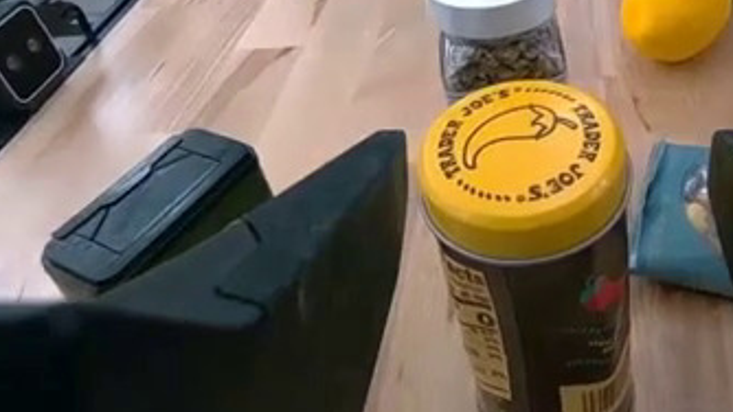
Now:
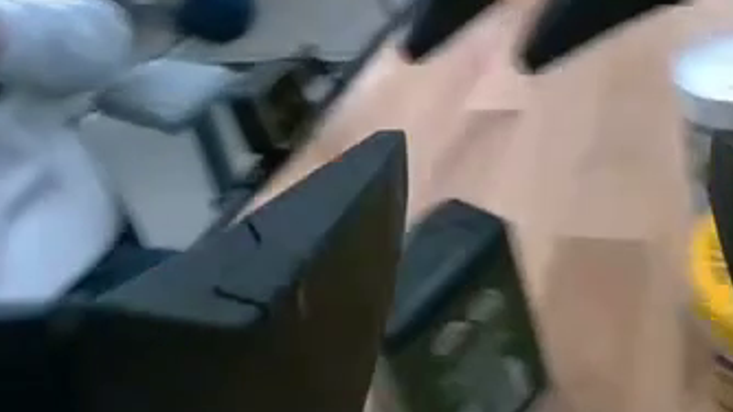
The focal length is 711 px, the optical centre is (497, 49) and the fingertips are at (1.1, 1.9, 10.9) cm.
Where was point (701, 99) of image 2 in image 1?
[453, 9]
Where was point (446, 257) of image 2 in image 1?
[182, 189]
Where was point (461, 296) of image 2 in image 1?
[200, 231]
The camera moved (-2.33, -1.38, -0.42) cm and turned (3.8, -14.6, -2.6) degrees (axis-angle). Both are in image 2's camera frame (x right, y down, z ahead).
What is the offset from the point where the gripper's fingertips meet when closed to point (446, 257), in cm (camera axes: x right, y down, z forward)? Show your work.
Match in image 1: (182, 189)
Lens distortion: small
With the camera's turn undone = (182, 189) rotated by (-3.8, 14.6, 2.6) degrees = (371, 217)
Shift in x = 371 - 446 = -75 px
Pixels from centre = 371 - 497 = -126 px
Depth = (focal length * move right - pixels from centre * move ahead) / shift = (711 * (-2.33) - (-126) * (-0.42)) / (-75) = (-1656.63 - 52.92) / (-75) = -1709.55 / (-75) = 22.8 cm
Right of the camera = (x - centre x) * depth / focal length = (446 - 497) * 22.8 / 711 = -1.6 cm
Down from the camera = (y - centre y) * depth / focal length = (257 - 49) * 22.8 / 711 = 6.7 cm
Offset = (right, down, depth) - fingertips = (-1.6, 6.7, 22.8) - (1.1, 1.9, 10.9) = (-2.7, 4.8, 11.9) cm
Is that point where the fingertips would close? no
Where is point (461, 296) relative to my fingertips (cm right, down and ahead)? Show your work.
Match in image 1: (200, 231)
Lens distortion: small
With the camera's turn undone = (200, 231) rotated by (-3.8, 14.6, 2.6) degrees = (384, 259)
Shift in x = 384 - 461 = -77 px
Pixels from centre = 384 - 497 = -113 px
Depth = (focal length * move right - pixels from centre * move ahead) / shift = (711 * (-2.33) - (-113) * (-0.42)) / (-77) = (-1656.63 - 47.46) / (-77) = -1704.09 / (-77) = 22.1 cm
Right of the camera = (x - centre x) * depth / focal length = (461 - 497) * 22.1 / 711 = -1.1 cm
Down from the camera = (y - centre y) * depth / focal length = (296 - 49) * 22.1 / 711 = 7.7 cm
Offset = (right, down, depth) - fingertips = (-1.1, 7.7, 22.1) - (1.1, 1.9, 10.9) = (-2.2, 5.8, 11.2) cm
Is that point where the fingertips would close? no
